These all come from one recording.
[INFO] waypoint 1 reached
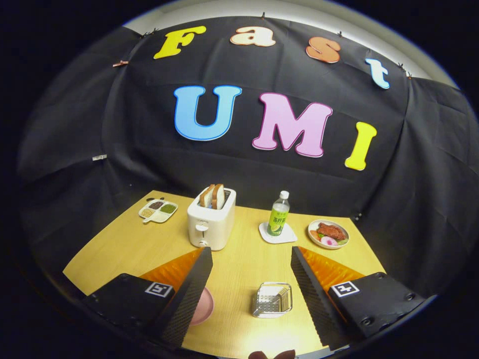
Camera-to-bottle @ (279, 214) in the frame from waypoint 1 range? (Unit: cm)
54 cm

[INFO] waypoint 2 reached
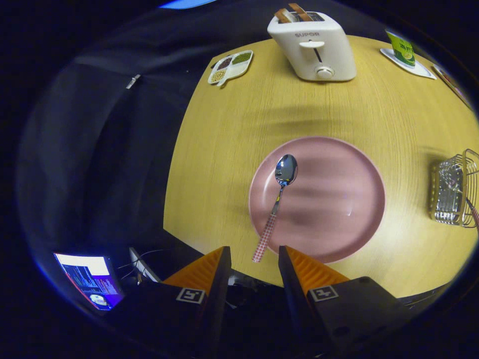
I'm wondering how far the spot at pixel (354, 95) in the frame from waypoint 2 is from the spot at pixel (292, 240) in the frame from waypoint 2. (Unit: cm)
32 cm

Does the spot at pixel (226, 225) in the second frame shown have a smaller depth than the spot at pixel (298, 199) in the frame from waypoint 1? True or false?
True

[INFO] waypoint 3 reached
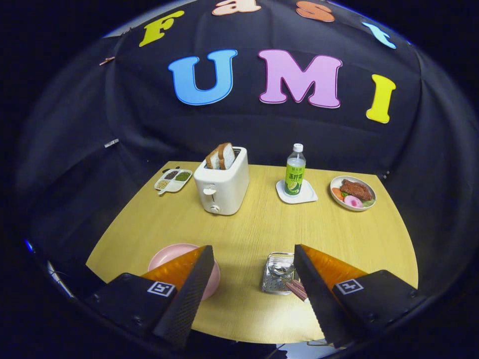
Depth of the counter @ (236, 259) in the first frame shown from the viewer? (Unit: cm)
47 cm

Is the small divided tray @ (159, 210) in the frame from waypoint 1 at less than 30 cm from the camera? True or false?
False

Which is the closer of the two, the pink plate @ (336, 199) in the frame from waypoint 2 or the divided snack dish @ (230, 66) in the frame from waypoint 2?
The pink plate

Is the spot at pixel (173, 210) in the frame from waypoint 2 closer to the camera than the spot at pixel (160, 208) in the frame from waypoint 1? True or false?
True

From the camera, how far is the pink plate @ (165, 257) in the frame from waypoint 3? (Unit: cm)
38 cm

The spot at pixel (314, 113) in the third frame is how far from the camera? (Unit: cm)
61 cm

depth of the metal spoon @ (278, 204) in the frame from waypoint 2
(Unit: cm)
25 cm

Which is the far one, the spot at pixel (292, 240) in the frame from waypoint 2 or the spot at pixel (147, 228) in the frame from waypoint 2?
The spot at pixel (147, 228) in the frame from waypoint 2

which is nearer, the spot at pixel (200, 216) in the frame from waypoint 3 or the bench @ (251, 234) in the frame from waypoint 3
The bench @ (251, 234) in the frame from waypoint 3

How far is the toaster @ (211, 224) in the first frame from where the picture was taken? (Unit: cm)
45 cm

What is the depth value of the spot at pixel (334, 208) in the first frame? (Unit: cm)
83 cm

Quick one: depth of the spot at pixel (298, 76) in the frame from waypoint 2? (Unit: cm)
28 cm

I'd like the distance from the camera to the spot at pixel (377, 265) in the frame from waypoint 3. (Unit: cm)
26 cm

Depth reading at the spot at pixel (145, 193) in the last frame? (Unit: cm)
68 cm

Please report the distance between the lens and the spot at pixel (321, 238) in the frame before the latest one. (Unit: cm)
21 cm

